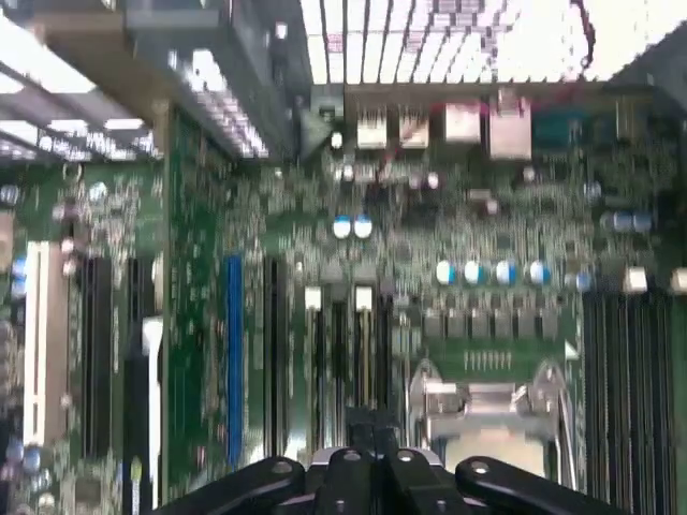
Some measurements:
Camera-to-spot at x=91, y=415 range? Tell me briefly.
About 7.4 in from the camera.
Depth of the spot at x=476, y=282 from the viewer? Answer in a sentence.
It's roughly 7.6 in from the lens.
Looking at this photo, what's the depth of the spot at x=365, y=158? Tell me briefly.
About 7.6 in from the camera.
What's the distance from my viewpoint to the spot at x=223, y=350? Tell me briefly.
Approximately 6.9 in.
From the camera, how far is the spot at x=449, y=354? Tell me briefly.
Roughly 7.6 in from the viewpoint.
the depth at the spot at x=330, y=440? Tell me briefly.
Maybe 7.5 in.
